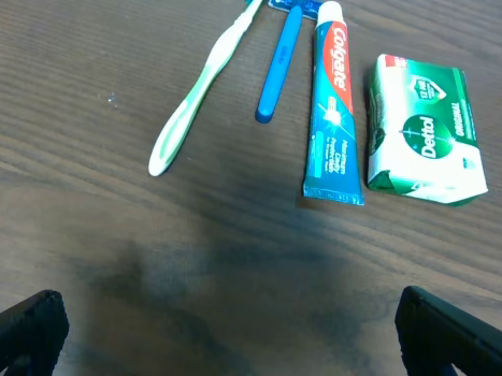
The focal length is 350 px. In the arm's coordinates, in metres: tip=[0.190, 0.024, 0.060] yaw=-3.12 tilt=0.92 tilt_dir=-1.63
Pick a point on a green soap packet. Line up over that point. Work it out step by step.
Green soap packet: pixel (425, 154)
Going straight down, the gripper lands at: (202, 327)
Error right in the picture ~ 0.112 m
Error up in the picture ~ 0.085 m
Picture right, in the arm's axes = (cos(yaw), sin(yaw)) = (cos(-3.12), sin(-3.12)) = (-1.000, -0.022)
Picture up, in the arm's axes = (-sin(yaw), cos(yaw)) = (0.022, -1.000)
Move = error right * picture right + error up * picture up = 0.112 * (-1.000, -0.022) + 0.085 * (0.022, -1.000) = (-0.110, -0.087) m
Goal = tip + move = (0.190, 0.024) + (-0.110, -0.087) = (0.080, -0.063) m
Distance to move = sqrt((-0.110)**2 + (-0.087)**2) = 0.140 m
Already lined up (within 0.02 m)? 0.140 >= 0.02, so no
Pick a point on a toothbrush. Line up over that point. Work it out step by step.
Toothbrush: pixel (171, 138)
Going straight down, the gripper lands at: (202, 327)
Error right in the picture ~ -0.021 m
Error up in the picture ~ 0.094 m
Picture right, in the arm's axes = (cos(yaw), sin(yaw)) = (cos(-3.12), sin(-3.12)) = (-1.000, -0.022)
Picture up, in the arm's axes = (-sin(yaw), cos(yaw)) = (0.022, -1.000)
Move = error right * picture right + error up * picture up = -0.021 * (-1.000, -0.022) + 0.094 * (0.022, -1.000) = (0.023, -0.094) m
Goal = tip + move = (0.190, 0.024) + (0.023, -0.094) = (0.213, -0.070) m
Distance to move = sqrt(0.023**2 + (-0.094)**2) = 0.097 m
Already lined up (within 0.02 m)? 0.097 >= 0.02, so no
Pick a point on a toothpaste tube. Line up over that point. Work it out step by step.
Toothpaste tube: pixel (331, 182)
Going straight down, the gripper lands at: (202, 327)
Error right in the picture ~ 0.067 m
Error up in the picture ~ 0.073 m
Picture right, in the arm's axes = (cos(yaw), sin(yaw)) = (cos(-3.12), sin(-3.12)) = (-1.000, -0.022)
Picture up, in the arm's axes = (-sin(yaw), cos(yaw)) = (0.022, -1.000)
Move = error right * picture right + error up * picture up = 0.067 * (-1.000, -0.022) + 0.073 * (0.022, -1.000) = (-0.065, -0.074) m
Goal = tip + move = (0.190, 0.024) + (-0.065, -0.074) = (0.125, -0.050) m
Distance to move = sqrt((-0.065)**2 + (-0.074)**2) = 0.098 m
Already lined up (within 0.02 m)? 0.098 >= 0.02, so no
